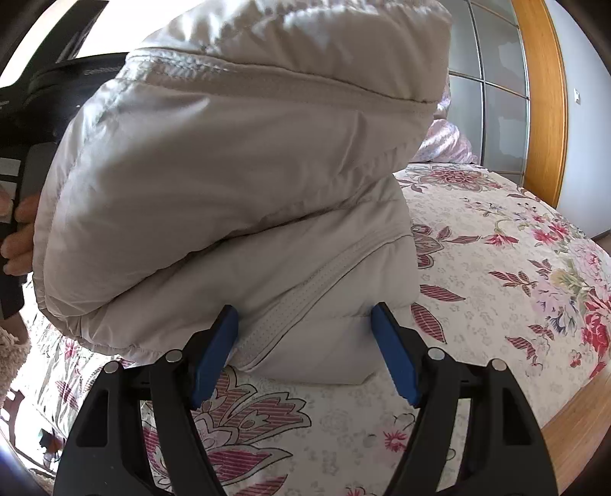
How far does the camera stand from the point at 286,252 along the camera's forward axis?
0.352ft

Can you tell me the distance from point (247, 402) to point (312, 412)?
0.04 meters

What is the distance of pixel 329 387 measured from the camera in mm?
112

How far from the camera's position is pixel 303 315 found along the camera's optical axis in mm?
108

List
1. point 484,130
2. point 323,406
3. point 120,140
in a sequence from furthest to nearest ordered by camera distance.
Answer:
point 484,130 → point 323,406 → point 120,140

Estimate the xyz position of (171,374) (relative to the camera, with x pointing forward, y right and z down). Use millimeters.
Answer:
(61, -44, 42)

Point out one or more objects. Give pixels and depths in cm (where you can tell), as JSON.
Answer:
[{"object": "bed", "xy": [496, 267], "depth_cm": 16.4}, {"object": "folded jacket", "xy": [228, 183]}]

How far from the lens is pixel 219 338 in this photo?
0.09m

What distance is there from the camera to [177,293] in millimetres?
101

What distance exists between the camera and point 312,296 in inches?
4.30

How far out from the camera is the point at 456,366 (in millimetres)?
61

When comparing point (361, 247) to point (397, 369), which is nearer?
point (397, 369)

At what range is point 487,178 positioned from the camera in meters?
0.37

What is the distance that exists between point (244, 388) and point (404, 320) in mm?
104

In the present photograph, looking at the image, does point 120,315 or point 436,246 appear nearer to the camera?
point 120,315

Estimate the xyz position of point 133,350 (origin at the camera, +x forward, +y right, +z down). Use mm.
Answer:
(103, -101, 61)

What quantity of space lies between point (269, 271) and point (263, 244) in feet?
0.04

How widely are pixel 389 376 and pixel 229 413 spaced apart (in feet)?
0.30
